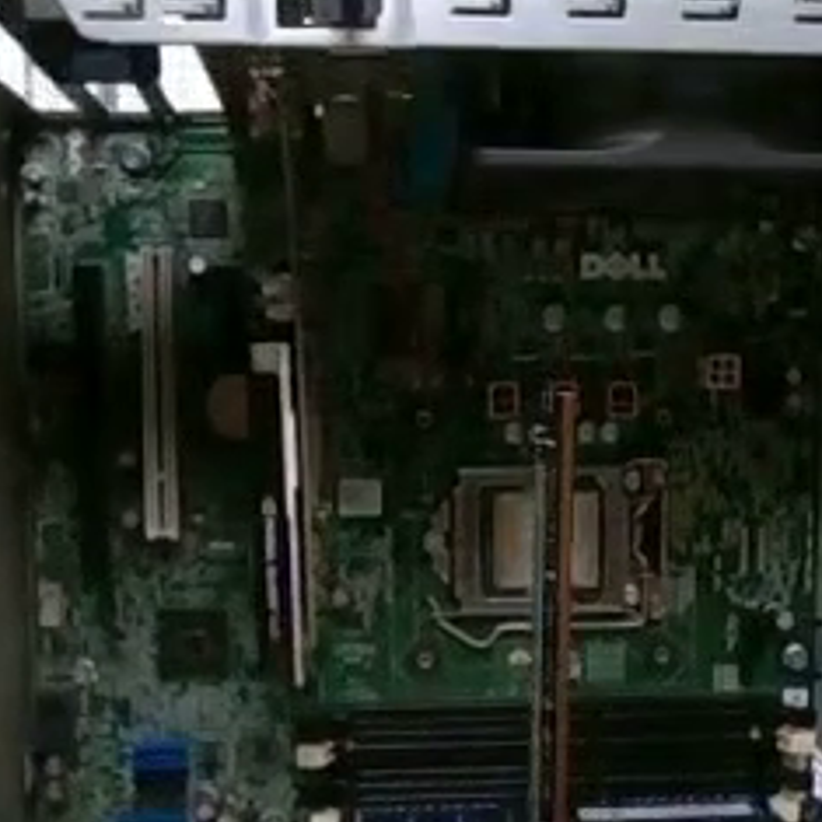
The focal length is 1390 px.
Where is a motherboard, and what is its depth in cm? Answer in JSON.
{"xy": [299, 376], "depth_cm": 35.2}
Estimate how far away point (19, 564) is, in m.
0.411
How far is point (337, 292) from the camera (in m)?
0.420
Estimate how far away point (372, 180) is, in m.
0.418
